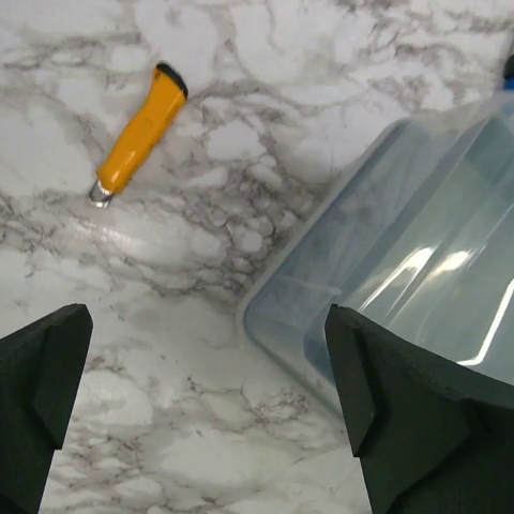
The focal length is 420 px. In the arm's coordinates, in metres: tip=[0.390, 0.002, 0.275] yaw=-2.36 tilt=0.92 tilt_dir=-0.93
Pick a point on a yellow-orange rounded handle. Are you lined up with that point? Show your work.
Yellow-orange rounded handle: pixel (166, 96)
Going straight down, the gripper lands at: (169, 291)
Error right in the image ≈ -0.006 m
Error up in the image ≈ 0.176 m
Image right, in the arm's axes = (cos(yaw), sin(yaw)) = (cos(-2.36), sin(-2.36)) = (-0.710, -0.704)
Image up, in the arm's axes = (-sin(yaw), cos(yaw)) = (0.704, -0.710)
Move = error right * image right + error up * image up = -0.006 * (-0.710, -0.704) + 0.176 * (0.704, -0.710) = (0.128, -0.121) m
Target = tip + move = (0.390, 0.002) + (0.128, -0.121) = (0.518, -0.119) m
Length of the move = sqrt(0.128^2 + (-0.121)^2) = 0.176 m
Lined up (within 0.02 m)? 0.176 >= 0.02, so no
